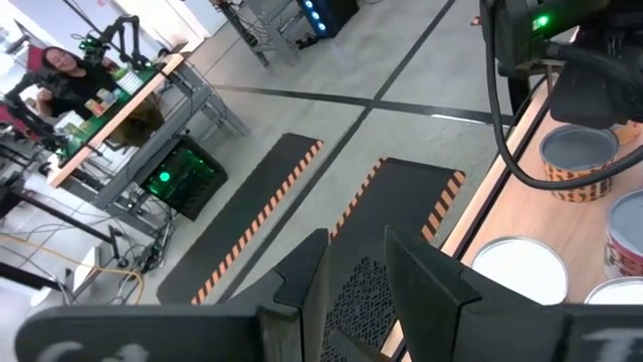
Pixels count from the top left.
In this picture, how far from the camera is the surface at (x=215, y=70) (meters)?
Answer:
4.665 meters
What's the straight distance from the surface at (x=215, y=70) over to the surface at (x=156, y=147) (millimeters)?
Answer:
2652 millimeters
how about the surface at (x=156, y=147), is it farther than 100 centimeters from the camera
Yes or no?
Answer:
Yes
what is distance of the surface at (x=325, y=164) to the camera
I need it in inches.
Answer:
82.9 inches
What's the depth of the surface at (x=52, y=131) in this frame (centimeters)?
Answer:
238.3 centimeters
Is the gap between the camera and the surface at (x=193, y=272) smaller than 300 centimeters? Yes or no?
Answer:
Yes
